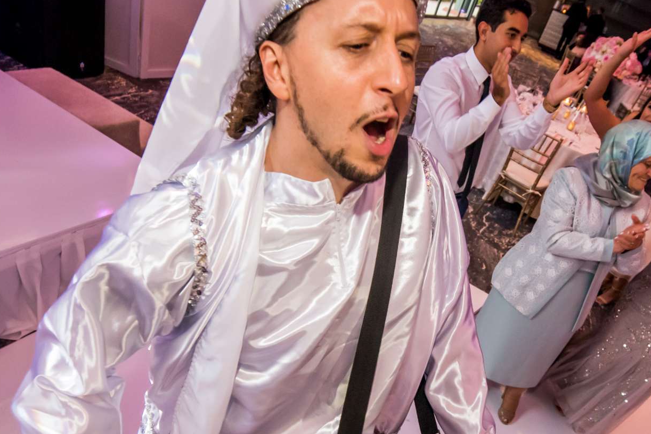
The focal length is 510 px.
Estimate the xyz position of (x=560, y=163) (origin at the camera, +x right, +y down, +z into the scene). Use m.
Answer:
(2.26, -0.50, 4.73)

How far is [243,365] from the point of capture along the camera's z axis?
3.58 feet

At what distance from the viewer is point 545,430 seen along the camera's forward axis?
2498mm

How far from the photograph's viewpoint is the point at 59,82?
12.9ft

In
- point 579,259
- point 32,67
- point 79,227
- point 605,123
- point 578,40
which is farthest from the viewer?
point 578,40

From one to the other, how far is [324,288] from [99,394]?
1.49 ft

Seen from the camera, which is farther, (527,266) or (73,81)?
(73,81)

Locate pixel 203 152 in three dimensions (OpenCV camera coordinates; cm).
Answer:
(-27, -14, 126)

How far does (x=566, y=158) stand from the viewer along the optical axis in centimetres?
471

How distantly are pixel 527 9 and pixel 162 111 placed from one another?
2.46 m

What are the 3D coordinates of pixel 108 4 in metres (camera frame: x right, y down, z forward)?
(-2.07, -2.04, 5.71)

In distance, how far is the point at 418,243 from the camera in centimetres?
118

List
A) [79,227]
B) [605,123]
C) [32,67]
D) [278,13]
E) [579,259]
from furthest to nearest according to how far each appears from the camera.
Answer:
[32,67]
[605,123]
[79,227]
[579,259]
[278,13]

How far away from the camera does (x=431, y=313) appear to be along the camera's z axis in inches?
48.1

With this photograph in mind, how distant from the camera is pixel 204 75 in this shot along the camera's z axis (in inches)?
46.9

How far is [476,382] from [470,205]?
403 cm

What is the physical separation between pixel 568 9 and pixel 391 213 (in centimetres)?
1726

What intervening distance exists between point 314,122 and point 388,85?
0.50ft

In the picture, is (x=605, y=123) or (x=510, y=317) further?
(x=605, y=123)

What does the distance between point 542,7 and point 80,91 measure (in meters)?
18.4

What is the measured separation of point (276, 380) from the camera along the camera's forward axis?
1.06m

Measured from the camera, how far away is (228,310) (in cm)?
100
